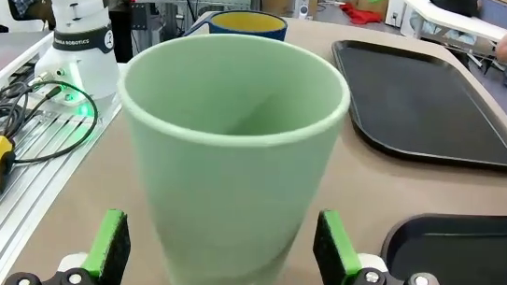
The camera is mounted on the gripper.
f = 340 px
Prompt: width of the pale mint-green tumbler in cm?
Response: Around 7.3 cm

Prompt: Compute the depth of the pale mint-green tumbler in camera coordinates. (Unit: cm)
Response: Around 9.8 cm

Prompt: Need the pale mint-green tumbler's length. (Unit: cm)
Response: Around 12.0 cm

